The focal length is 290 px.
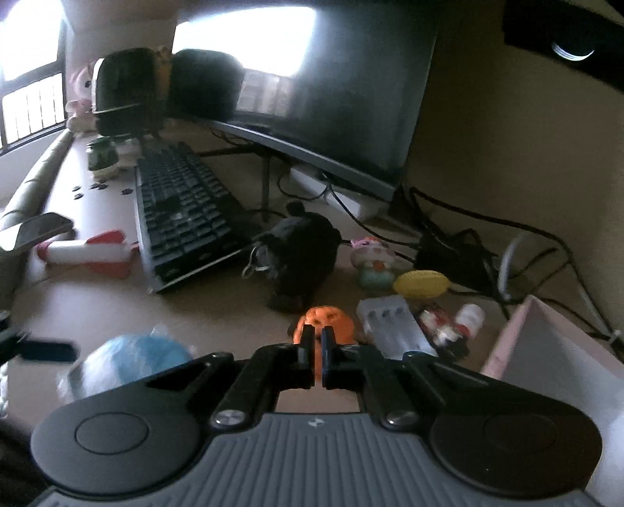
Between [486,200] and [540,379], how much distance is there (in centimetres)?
22.8

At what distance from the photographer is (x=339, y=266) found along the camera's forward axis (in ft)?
1.10

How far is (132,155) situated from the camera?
2.045ft

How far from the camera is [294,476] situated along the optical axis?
0.133 ft

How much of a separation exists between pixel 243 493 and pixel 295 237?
23.5 centimetres

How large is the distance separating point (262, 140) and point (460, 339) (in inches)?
14.85

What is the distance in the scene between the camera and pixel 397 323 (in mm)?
259

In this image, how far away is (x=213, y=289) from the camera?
0.939ft

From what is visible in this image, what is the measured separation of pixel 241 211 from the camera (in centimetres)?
33.3

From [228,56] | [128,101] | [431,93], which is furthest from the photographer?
[128,101]

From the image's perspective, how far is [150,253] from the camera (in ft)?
0.91

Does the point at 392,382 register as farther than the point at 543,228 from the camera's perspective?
No

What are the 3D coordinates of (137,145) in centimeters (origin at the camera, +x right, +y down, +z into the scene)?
(-48.7, -32.3, 63.7)

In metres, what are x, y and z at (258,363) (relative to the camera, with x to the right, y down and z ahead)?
(-0.017, 0.029, 0.083)

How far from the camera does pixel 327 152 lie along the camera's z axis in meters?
0.33

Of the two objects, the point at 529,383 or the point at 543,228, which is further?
the point at 543,228

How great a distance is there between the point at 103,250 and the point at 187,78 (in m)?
0.52
